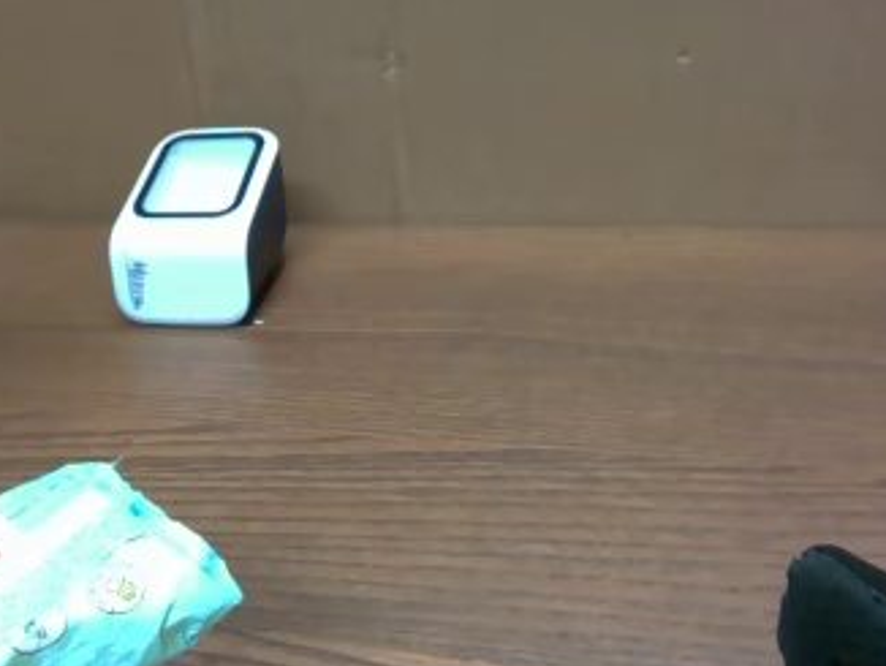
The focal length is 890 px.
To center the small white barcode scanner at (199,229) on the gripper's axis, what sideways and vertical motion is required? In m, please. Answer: It's 0.100 metres left and 0.127 metres down.
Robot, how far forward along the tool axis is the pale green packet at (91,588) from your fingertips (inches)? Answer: I'd say 3.6 inches.
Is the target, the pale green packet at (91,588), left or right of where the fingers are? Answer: The pale green packet at (91,588)? left.
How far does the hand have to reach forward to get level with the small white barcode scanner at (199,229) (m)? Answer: Estimated 0.410 metres.
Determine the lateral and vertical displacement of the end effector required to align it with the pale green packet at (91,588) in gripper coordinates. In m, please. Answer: It's 0.068 metres left and 0.091 metres down in the gripper's frame.
